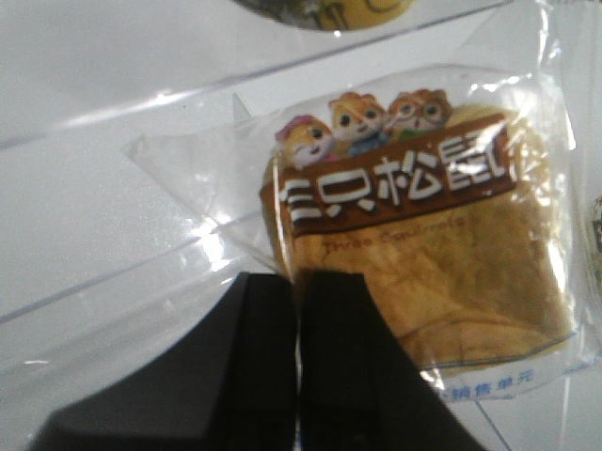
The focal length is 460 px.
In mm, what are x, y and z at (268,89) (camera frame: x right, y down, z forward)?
(-26, -90, 361)

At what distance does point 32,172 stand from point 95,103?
66 millimetres

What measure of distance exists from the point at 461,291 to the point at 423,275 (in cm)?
1.1

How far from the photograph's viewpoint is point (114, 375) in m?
0.237

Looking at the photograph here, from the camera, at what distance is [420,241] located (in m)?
0.126

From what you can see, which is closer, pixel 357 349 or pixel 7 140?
pixel 357 349

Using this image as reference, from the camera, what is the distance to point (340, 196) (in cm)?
12.5

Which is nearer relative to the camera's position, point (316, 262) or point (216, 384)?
point (216, 384)

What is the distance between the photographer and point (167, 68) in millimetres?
352

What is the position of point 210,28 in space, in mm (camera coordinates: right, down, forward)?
(-76, -146, 383)

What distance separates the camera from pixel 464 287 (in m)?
0.126

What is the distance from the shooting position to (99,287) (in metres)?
0.257

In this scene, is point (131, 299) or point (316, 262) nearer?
point (316, 262)

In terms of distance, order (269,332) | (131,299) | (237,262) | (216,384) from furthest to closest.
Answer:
(237,262) > (131,299) > (269,332) > (216,384)

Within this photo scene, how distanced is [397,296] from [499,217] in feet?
0.119

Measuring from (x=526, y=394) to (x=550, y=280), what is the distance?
0.188m

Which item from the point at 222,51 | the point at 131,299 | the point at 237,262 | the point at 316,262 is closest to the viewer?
the point at 316,262

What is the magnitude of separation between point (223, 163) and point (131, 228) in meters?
0.074

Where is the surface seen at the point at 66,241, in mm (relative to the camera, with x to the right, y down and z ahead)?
(-136, 21, 268)

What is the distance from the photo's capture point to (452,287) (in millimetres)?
126

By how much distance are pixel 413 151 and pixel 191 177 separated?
0.663ft

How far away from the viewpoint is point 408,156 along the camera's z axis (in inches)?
5.08

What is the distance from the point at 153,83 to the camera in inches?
13.45
